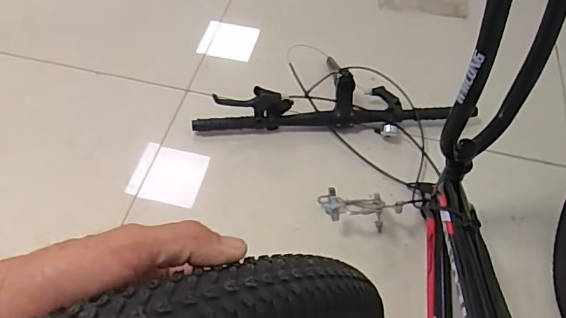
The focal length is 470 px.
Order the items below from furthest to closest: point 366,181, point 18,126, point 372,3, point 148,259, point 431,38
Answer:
point 372,3
point 431,38
point 18,126
point 366,181
point 148,259

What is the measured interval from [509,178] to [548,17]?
389 millimetres

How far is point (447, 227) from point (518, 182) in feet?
0.995

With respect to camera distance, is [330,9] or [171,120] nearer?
[171,120]

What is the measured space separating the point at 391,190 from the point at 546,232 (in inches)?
10.62

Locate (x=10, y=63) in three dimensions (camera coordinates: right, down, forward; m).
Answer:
(-0.615, -0.214, 1.055)

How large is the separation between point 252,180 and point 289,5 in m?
0.949

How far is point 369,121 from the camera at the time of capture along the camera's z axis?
3.101 ft

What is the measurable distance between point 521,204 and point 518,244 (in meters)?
0.071

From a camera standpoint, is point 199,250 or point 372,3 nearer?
point 199,250

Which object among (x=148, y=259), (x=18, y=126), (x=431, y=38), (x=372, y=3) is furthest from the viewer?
(x=372, y=3)

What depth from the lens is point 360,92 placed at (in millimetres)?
980

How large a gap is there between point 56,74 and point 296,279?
973mm

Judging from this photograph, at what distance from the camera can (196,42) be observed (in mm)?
1734

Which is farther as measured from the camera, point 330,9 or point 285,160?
point 330,9

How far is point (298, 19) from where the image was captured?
1.672 m

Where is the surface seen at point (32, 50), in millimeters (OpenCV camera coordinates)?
(-589, -255, 1100)

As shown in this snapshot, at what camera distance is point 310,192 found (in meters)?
0.862

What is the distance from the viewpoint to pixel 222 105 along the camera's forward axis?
91.8 cm

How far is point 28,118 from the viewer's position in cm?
96.4

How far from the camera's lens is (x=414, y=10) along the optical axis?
117.9 cm

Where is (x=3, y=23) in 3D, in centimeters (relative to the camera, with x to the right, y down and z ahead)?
(-70.0, -33.9, 117.1)

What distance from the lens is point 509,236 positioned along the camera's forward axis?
84.2cm
